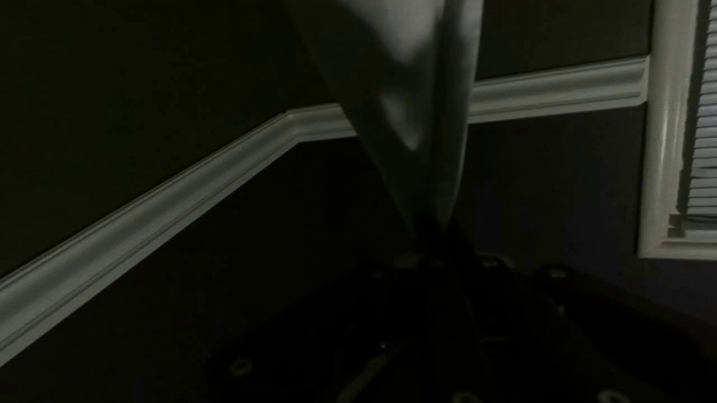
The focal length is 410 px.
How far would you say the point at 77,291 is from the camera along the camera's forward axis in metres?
0.616

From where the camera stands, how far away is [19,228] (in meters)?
0.556

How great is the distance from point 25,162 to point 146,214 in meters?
0.196

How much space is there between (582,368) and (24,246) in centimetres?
70.3

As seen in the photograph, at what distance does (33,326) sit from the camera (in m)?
0.561

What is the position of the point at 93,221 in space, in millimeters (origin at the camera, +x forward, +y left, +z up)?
(644, 420, -30)

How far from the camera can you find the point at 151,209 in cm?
72.7

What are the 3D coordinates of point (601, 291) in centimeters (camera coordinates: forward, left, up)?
(11.1, -6.5, -2.4)

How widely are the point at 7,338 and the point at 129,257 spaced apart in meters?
0.194

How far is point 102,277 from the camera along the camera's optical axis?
653 mm

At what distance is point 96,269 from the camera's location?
64.0cm

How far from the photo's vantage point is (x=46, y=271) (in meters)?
0.581

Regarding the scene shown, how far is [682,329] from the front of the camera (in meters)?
0.096

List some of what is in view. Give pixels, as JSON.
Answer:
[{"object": "cloth", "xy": [414, 84]}]
